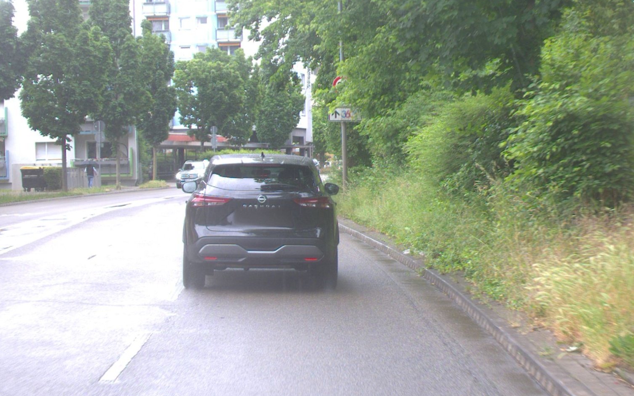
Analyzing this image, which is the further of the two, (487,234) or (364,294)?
(487,234)

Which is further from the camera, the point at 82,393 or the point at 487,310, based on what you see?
the point at 487,310

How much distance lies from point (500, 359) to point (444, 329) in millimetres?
2086

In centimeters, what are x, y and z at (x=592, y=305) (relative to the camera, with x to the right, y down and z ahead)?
(195, 76, 1021)

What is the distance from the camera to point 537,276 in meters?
13.7

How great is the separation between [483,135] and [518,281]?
6608 millimetres

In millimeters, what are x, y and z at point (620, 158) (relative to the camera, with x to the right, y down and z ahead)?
(2961, -388, 14037)

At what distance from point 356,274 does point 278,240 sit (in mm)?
3736

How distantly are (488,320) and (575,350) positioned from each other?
3.30 metres

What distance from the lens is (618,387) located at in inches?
350

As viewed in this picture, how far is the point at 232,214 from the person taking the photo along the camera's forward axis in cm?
1587

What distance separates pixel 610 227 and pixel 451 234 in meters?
7.16

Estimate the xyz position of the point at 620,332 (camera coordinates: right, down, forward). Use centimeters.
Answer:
(209, 92, 991)

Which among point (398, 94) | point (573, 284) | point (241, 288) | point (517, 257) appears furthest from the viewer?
point (398, 94)

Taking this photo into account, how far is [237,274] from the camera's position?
16.0 meters

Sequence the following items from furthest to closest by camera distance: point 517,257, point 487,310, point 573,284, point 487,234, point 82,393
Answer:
point 487,234
point 517,257
point 487,310
point 573,284
point 82,393

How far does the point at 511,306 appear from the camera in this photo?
1391cm

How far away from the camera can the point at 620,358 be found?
967 centimetres

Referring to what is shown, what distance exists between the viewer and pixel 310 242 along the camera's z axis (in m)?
15.9

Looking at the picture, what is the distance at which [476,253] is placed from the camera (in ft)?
58.5

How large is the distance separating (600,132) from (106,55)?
189 feet

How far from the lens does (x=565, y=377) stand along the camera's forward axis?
31.4ft

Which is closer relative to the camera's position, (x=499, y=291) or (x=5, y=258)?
(x=499, y=291)
